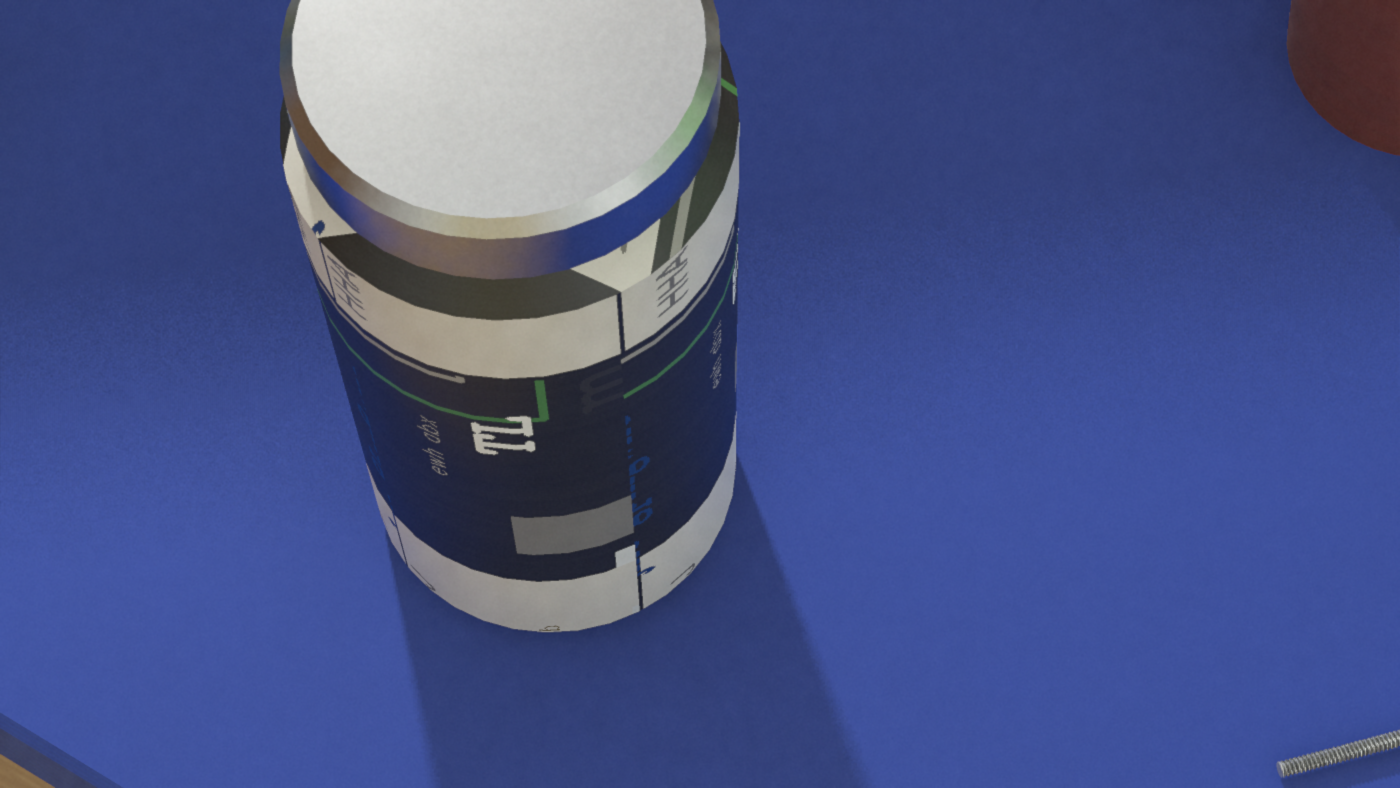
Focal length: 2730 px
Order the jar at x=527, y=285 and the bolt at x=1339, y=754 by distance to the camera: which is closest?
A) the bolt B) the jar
B
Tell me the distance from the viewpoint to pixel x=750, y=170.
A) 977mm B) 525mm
B
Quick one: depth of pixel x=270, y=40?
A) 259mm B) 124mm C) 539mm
C
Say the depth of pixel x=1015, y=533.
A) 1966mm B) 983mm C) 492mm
C
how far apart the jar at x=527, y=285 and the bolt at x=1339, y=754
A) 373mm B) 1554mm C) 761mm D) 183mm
D
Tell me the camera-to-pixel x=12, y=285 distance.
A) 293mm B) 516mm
B
